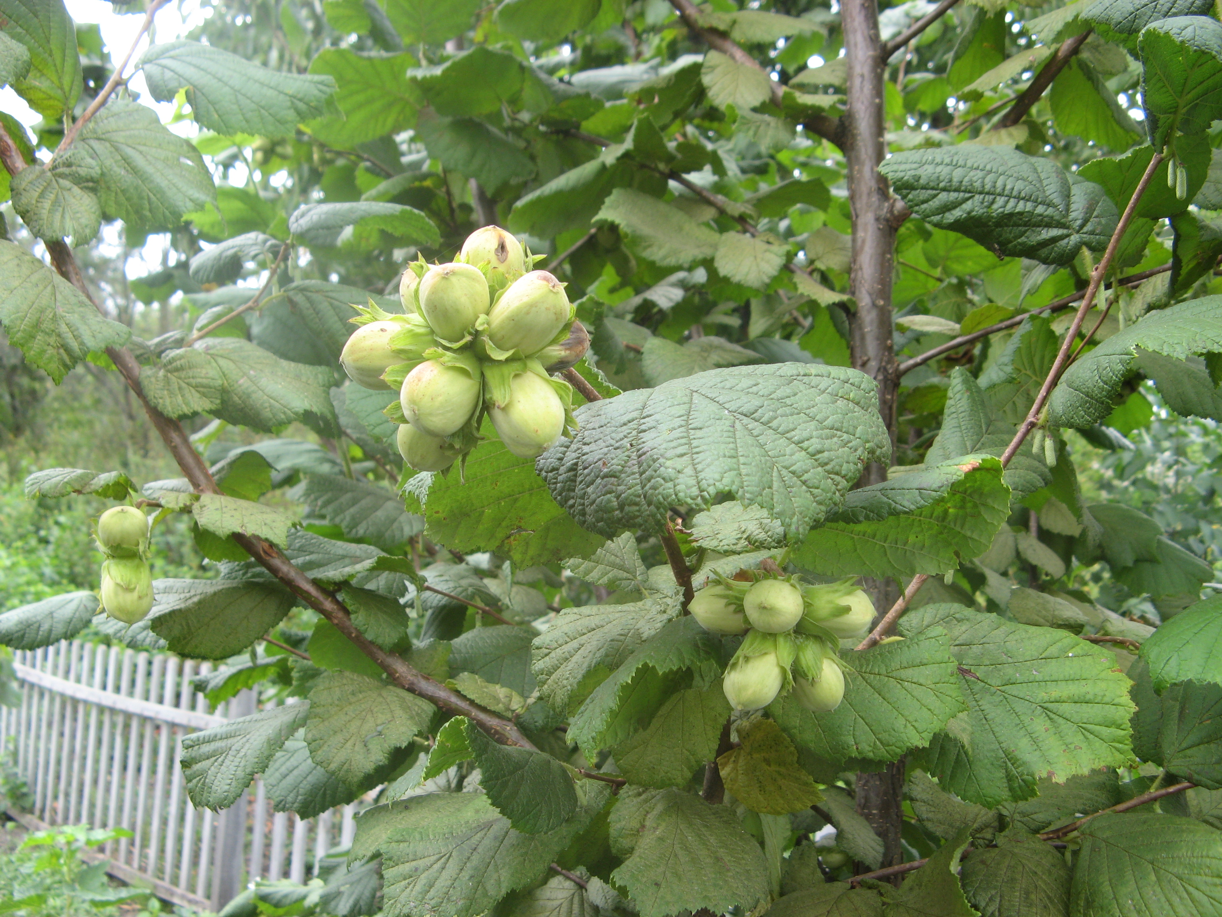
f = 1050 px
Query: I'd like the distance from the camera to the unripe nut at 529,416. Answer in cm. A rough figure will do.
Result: about 24 cm
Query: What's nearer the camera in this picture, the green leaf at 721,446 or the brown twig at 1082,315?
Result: the green leaf
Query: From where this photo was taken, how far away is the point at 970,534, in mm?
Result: about 288 mm
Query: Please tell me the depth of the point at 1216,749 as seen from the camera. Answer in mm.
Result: about 334 mm
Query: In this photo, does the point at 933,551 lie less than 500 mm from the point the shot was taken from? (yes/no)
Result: yes
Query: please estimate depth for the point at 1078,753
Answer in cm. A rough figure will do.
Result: about 29 cm
